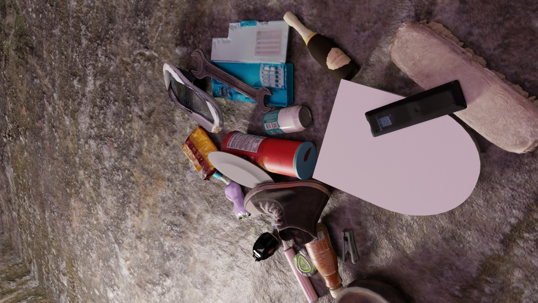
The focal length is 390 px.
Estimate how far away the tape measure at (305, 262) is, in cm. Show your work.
Edge pixels: (298, 251), (312, 276)
Actual size across the view: about 6.7 cm
Apparent size = sqrt((312 - 298)^2 + (276 - 251)^2) = 29 px
Depth = focal length * actual size / apparent size = 390 * 6.7 / 29 = 90.1 cm
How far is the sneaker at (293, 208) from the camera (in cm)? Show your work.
Edge pixels: (244, 199), (328, 199)
Actual size across the view: about 18.9 cm
Apparent size = 328 - 244 = 84 px
Depth = focal length * actual size / apparent size = 390 * 18.9 / 84 = 87.7 cm
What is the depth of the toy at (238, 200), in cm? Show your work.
Edge pixels: (230, 182), (245, 216)
Actual size across the view: about 9.7 cm
Apparent size = sqrt((245 - 230)^2 + (216 - 182)^2) = 37 px
Depth = focal length * actual size / apparent size = 390 * 9.7 / 37 = 102.2 cm
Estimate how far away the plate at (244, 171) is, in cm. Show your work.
Edge pixels: (210, 152), (271, 182)
Actual size across the view: about 16.1 cm
Apparent size = sqrt((271 - 210)^2 + (182 - 152)^2) = 68 px
Depth = focal length * actual size / apparent size = 390 * 16.1 / 68 = 92.3 cm
